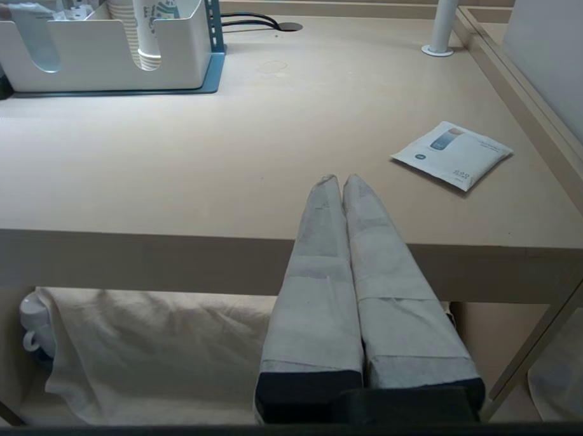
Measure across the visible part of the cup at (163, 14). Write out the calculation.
Actual size ≈ 5.9 cm
Edges: (135, 19), (179, 12)
Apparent size = √((179 − 135)² + (19 − 12)²) = 45 px
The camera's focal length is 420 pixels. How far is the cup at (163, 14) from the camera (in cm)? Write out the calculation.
Distance = focal length × actual size ÷ apparent size = 420 × 5.9 ÷ 45 = 55.1 cm
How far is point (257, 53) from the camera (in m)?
0.758
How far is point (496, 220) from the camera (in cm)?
43.1
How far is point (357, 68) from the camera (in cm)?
71.4
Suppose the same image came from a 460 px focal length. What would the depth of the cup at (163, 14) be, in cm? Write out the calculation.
Distance = focal length × actual size ÷ apparent size = 460 × 5.9 ÷ 45 = 60.3 cm
